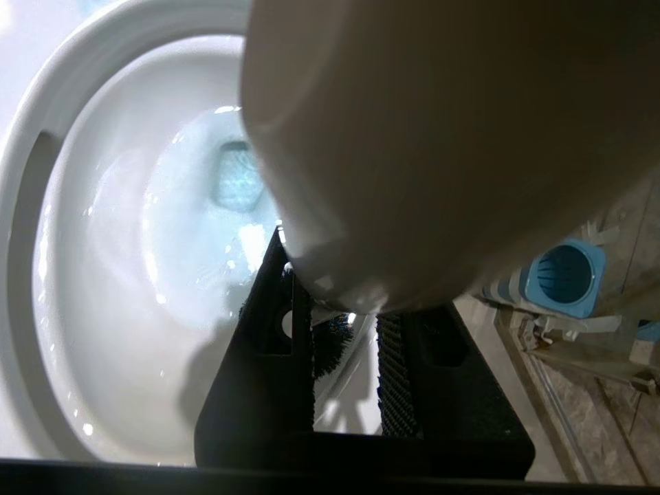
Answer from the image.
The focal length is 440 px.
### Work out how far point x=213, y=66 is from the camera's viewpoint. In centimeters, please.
Roughly 39.2 cm

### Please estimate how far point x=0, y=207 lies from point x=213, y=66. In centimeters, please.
Roughly 21.0 cm

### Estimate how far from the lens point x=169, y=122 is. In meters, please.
Roughly 0.422 m

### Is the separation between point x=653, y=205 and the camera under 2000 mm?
Yes

